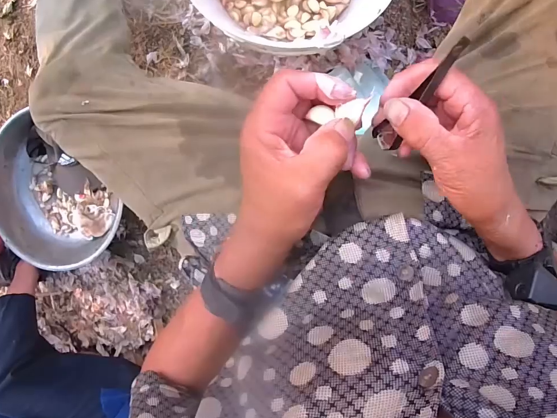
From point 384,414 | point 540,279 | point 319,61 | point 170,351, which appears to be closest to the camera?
point 384,414

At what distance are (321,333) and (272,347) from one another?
3.8 cm

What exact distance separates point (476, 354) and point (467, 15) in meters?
0.347

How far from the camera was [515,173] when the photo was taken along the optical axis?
0.287 meters

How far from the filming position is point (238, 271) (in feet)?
0.887

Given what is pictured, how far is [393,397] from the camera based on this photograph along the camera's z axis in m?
0.165

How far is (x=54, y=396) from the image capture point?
1.876 ft

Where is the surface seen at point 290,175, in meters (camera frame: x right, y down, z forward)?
(0.007, -0.021, 0.223)

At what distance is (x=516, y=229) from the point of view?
22.6 cm

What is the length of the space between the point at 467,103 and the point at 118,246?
0.878 meters

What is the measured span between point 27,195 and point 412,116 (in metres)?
0.886

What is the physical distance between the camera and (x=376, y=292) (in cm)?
23.7

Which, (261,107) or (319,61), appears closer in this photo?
(261,107)

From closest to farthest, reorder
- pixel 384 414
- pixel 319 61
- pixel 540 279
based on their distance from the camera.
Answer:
pixel 384 414, pixel 540 279, pixel 319 61

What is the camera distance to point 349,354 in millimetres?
200

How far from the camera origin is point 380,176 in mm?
338

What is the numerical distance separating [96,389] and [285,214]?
73.6cm

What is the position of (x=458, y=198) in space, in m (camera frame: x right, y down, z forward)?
(0.125, -0.009, 0.222)

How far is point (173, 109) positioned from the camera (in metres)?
0.390

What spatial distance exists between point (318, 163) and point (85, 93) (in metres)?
0.321

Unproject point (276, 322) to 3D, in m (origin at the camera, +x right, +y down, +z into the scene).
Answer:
(-0.001, 0.086, 0.261)

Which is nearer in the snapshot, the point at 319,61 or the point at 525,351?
the point at 525,351
